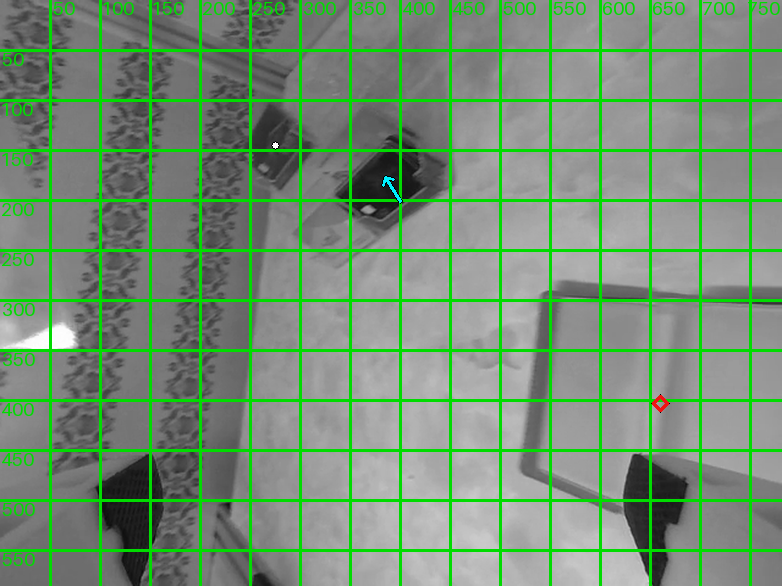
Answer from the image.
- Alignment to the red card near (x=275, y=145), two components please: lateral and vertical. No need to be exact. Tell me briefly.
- Shift 11 centimetres left and 1 centimetre up.
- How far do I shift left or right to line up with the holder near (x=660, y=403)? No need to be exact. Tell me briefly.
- About 12 centimetres right, I think.
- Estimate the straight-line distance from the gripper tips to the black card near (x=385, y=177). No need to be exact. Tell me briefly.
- It's 32 centimetres.
